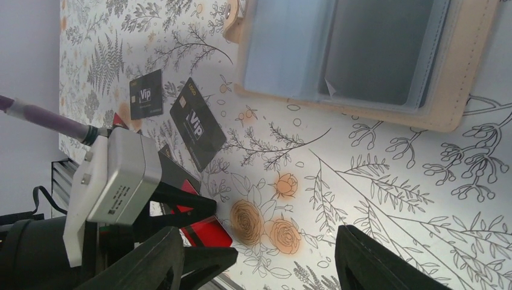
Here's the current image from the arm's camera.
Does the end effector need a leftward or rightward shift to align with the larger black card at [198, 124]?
left
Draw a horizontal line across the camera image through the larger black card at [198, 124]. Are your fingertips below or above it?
below
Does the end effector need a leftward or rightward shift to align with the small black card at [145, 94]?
left
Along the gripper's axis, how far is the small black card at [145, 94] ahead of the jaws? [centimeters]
25.3 centimeters
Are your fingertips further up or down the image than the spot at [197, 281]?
up
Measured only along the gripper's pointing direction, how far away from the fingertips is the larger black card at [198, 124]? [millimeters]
173 millimeters
